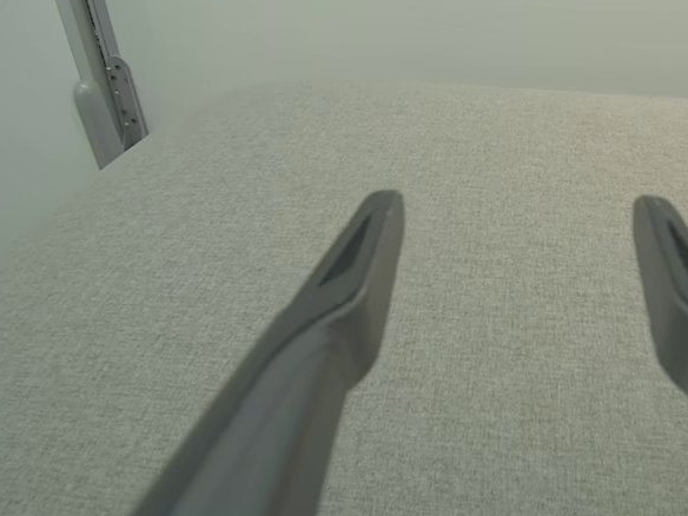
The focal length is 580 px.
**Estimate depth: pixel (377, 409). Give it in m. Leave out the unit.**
0.252

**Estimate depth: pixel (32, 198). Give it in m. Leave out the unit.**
0.860

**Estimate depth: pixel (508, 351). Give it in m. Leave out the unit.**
0.257

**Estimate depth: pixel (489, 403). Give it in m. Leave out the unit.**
0.242

